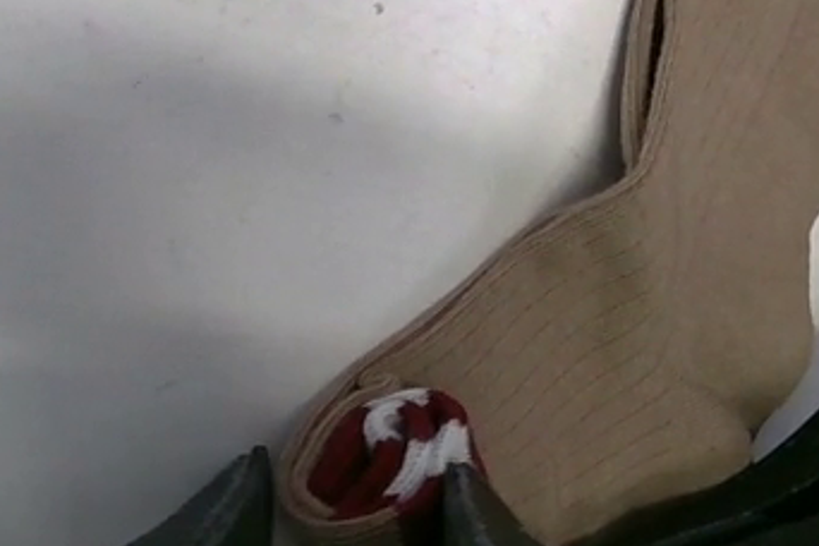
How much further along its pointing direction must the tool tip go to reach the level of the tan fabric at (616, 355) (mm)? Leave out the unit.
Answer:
37
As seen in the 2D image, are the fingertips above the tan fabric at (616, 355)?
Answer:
no
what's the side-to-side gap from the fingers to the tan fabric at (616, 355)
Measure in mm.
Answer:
right: 49
